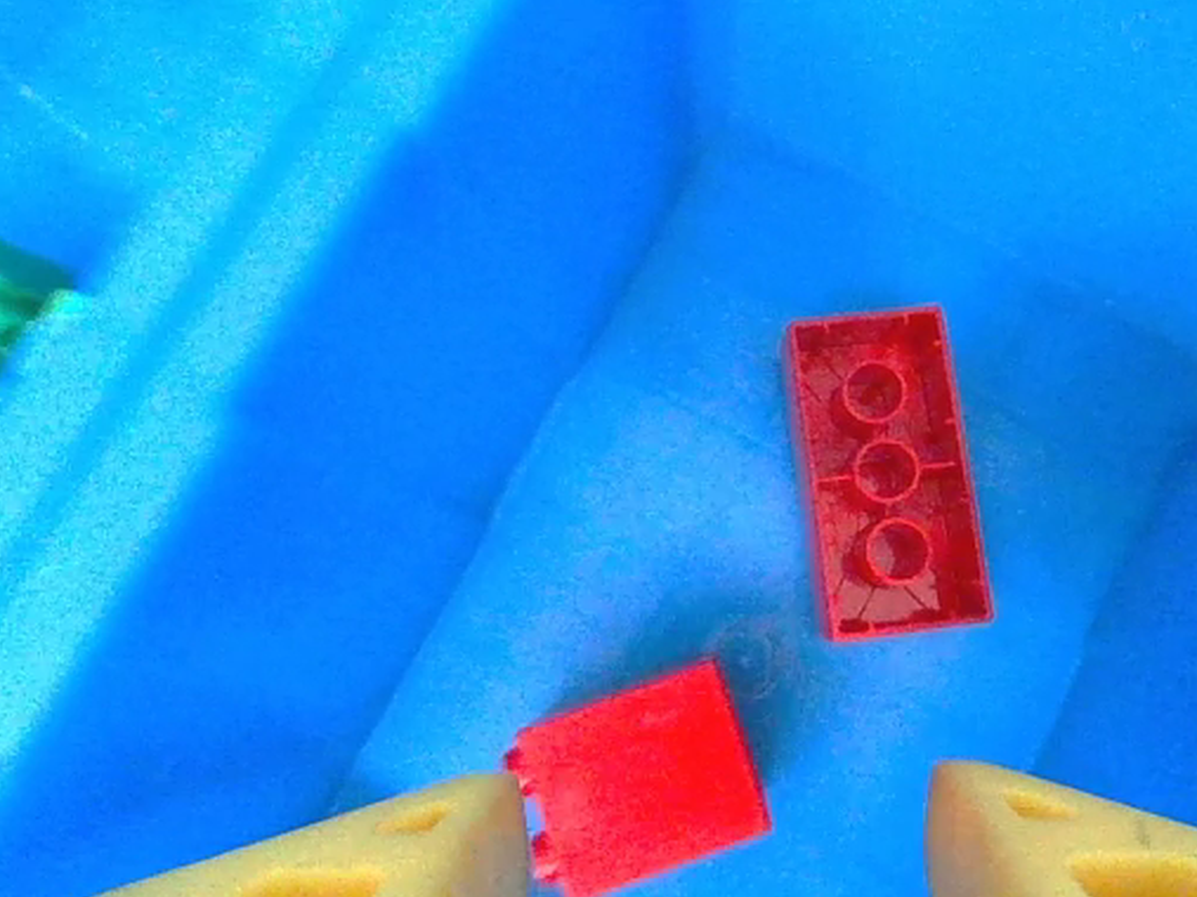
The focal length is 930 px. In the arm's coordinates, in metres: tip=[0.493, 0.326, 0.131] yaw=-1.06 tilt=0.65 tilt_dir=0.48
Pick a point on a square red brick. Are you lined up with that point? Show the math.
Square red brick: at (640, 782)
Going straight down, the gripper lands at: (720, 745)
Offset right in the image ≈ -0.014 m
Offset up in the image ≈ -0.006 m
Image right, in the arm's axes = (cos(yaw), sin(yaw)) = (cos(-1.06), sin(-1.06)) = (0.489, -0.872)
Image up, in the arm's axes = (-sin(yaw), cos(yaw)) = (0.872, 0.489)
Move = offset right * image right + offset up * image up = -0.014 * (0.489, -0.872) + (-0.006) * (0.872, 0.489) = (-0.012, 0.009) m
New position = tip + move = (0.493, 0.326) + (-0.012, 0.009) = (0.481, 0.335) m
Length of the move = sqrt((-0.012)^2 + 0.009^2) = 0.015 m
Lined up (within 0.02 m)? 0.015 < 0.02, so yes
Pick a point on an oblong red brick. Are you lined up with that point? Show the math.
Oblong red brick: at (886, 475)
Going straight down, the gripper lands at: (720, 745)
Offset right in the image ≈ 0.036 m
Offset up in the image ≈ 0.051 m
Image right, in the arm's axes = (cos(yaw), sin(yaw)) = (cos(-1.06), sin(-1.06)) = (0.489, -0.872)
Image up, in the arm's axes = (-sin(yaw), cos(yaw)) = (0.872, 0.489)
Move = offset right * image right + offset up * image up = 0.036 * (0.489, -0.872) + 0.051 * (0.872, 0.489) = (0.062, -0.006) m
New position = tip + move = (0.493, 0.326) + (0.062, -0.006) = (0.555, 0.320) m
Length of the move = sqrt(0.062^2 + (-0.006)^2) = 0.062 m
Lined up (within 0.02 m)? 0.062 >= 0.02, so no
